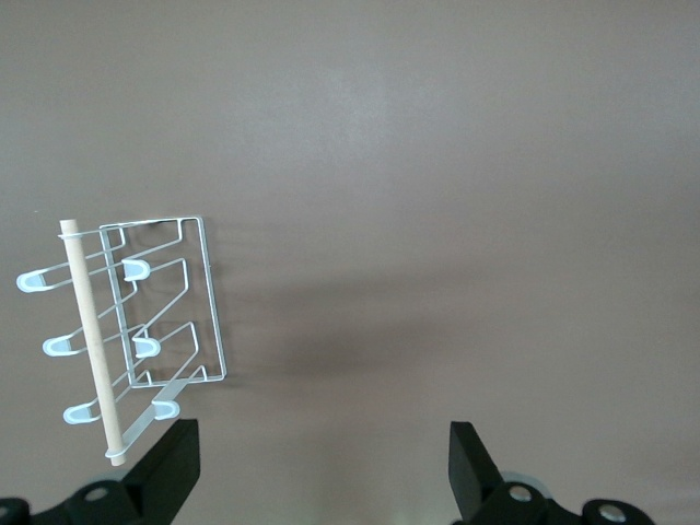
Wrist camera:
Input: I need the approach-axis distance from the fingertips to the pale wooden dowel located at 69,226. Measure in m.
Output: Approximately 0.228 metres.
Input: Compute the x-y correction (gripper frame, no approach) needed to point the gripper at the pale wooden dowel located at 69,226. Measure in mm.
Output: 250 millimetres to the left, then 80 millimetres up.
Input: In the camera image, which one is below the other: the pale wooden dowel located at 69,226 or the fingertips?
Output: The fingertips.
